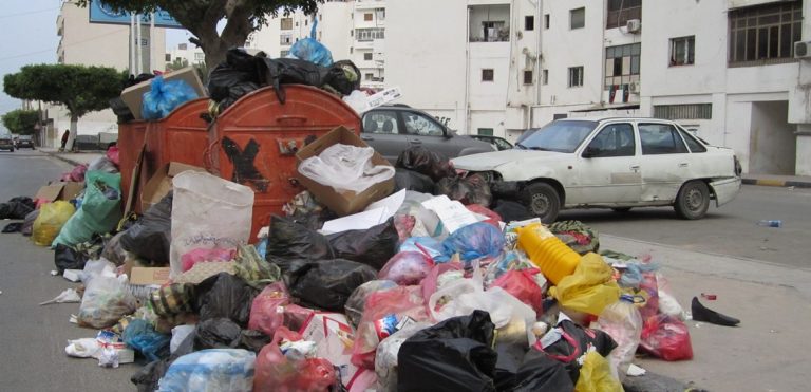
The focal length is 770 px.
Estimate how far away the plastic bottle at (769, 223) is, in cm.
1135.9
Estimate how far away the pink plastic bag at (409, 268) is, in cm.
532.4
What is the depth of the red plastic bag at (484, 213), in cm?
714.1
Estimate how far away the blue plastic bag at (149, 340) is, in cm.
498.8
